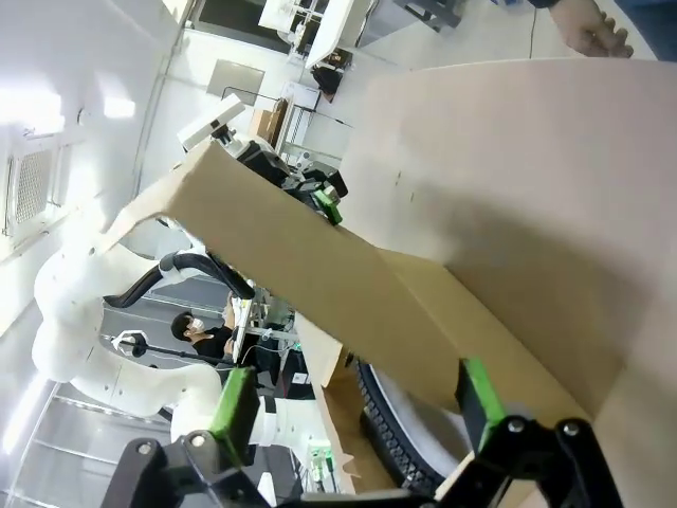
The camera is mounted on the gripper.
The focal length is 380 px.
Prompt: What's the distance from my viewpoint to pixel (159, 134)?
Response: 4999 millimetres

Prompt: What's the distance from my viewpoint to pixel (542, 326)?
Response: 263 millimetres

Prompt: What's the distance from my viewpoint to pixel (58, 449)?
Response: 2742 millimetres

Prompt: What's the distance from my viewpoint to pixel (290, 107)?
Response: 1878 millimetres

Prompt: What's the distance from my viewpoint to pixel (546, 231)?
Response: 275 millimetres

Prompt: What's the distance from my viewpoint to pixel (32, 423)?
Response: 2478 millimetres

